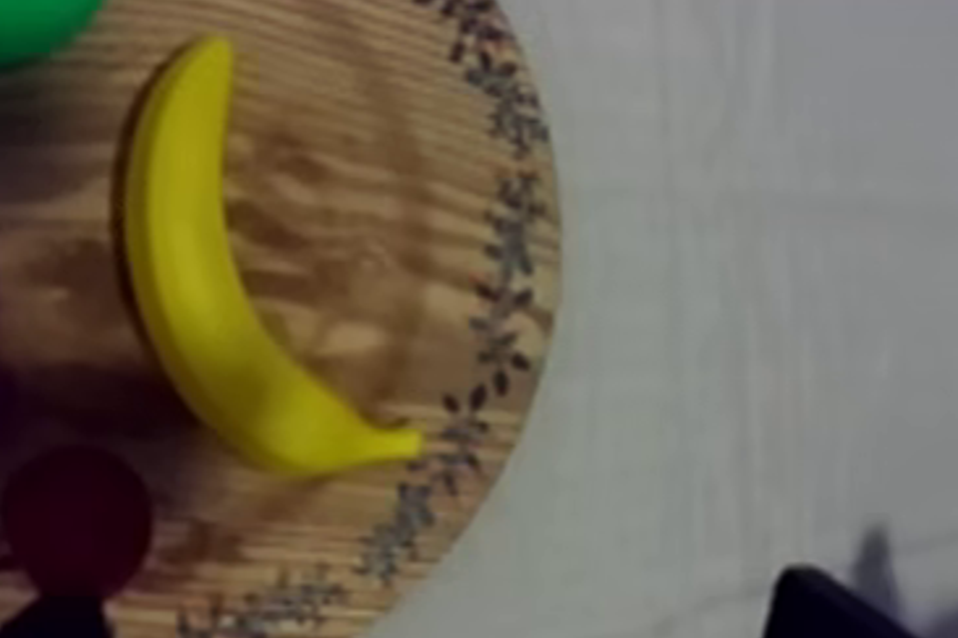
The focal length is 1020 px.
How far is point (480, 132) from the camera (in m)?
0.388
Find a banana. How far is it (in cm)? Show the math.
Position in the image: (283, 419)
Edges: (146, 104), (325, 470)
Size in the image = √((325 − 146)² + (470 − 104)²) = 407 px
True size ≈ 14.2 cm
Depth = focal length × true size / size in the image = 1020 × 14.2 / 407 = 35.6 cm
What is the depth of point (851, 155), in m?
0.463
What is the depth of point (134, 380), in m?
0.351
